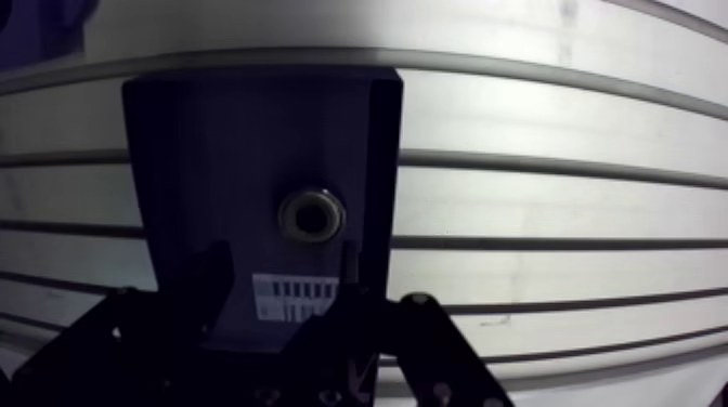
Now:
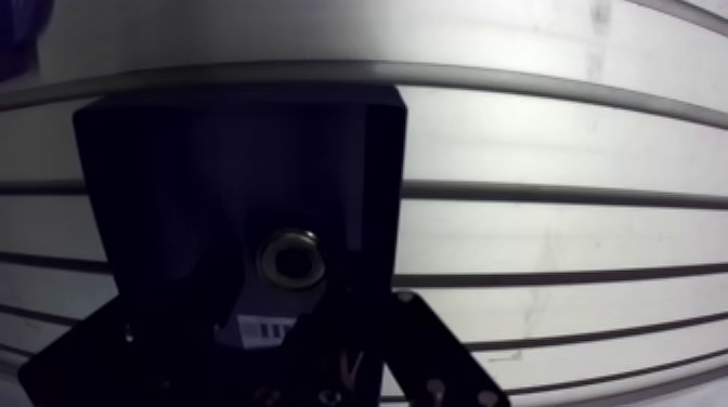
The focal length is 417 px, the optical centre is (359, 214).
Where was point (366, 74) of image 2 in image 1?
[369, 59]
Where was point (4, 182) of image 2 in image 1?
[40, 154]
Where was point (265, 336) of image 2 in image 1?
[277, 294]
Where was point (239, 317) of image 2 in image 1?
[254, 276]
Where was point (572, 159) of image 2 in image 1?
[548, 134]
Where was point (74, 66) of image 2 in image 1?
[117, 48]
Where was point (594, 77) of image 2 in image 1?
[564, 62]
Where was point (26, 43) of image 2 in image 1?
[72, 28]
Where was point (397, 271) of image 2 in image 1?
[394, 233]
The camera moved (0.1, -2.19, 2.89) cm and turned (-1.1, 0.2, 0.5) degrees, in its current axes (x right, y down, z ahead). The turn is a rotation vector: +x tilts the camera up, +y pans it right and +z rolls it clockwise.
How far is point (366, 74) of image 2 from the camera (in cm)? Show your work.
In image 1: (369, 59)
Lens distortion: too large to triangulate
Depth ≈ 15.6 cm
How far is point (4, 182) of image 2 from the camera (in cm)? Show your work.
In image 1: (40, 154)
Lens distortion: too large to triangulate
Depth ≈ 17.5 cm
